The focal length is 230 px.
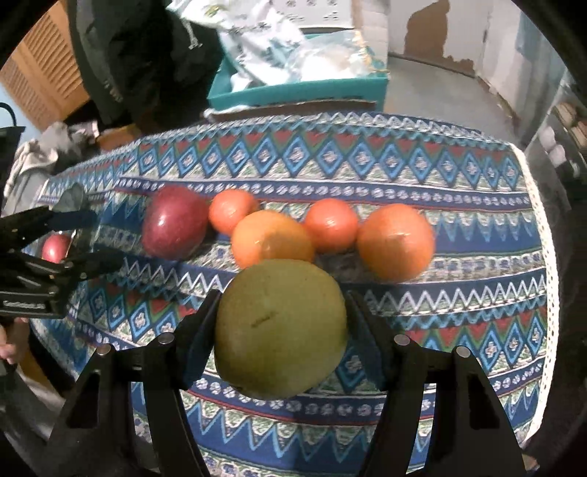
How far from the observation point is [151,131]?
0.726m

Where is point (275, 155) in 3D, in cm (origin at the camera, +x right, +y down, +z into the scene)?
(-1.0, -9.1, 24.0)

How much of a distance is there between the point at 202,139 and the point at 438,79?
1.397 m

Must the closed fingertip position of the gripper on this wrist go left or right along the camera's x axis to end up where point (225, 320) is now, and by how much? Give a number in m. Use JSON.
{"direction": "left", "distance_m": 0.025}

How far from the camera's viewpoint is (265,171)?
0.796ft

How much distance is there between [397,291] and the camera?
17.8 cm

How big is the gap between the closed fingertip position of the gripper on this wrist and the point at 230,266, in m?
0.099

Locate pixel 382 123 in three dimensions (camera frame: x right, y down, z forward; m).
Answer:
(0.116, -0.134, 0.225)

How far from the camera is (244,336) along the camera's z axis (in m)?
0.079

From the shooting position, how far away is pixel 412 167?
0.214 m

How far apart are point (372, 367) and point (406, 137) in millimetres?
248

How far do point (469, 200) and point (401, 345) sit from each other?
22.0 cm

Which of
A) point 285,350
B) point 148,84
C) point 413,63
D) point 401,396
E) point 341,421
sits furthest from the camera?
point 413,63

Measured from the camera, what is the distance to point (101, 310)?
7.56 inches

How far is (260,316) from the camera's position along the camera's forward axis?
3.24 inches

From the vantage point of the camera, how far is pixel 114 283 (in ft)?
0.685

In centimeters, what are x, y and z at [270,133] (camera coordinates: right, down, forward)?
(-1.6, -11.9, 24.2)

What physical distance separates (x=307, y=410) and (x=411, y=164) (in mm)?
263

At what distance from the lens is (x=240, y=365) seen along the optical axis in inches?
3.03

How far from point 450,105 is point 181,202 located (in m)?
1.231

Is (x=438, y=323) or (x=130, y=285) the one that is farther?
(x=130, y=285)

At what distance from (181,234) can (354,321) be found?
0.155m

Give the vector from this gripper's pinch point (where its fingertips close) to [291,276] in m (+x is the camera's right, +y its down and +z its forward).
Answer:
(0.002, -0.020, -0.031)

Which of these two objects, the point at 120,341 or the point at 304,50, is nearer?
the point at 120,341

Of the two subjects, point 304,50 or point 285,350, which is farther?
point 304,50

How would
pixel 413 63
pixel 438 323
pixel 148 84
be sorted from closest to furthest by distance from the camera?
1. pixel 438 323
2. pixel 148 84
3. pixel 413 63

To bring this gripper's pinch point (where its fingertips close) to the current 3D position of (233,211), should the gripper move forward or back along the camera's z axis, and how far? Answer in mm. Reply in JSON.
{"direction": "forward", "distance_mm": 61}
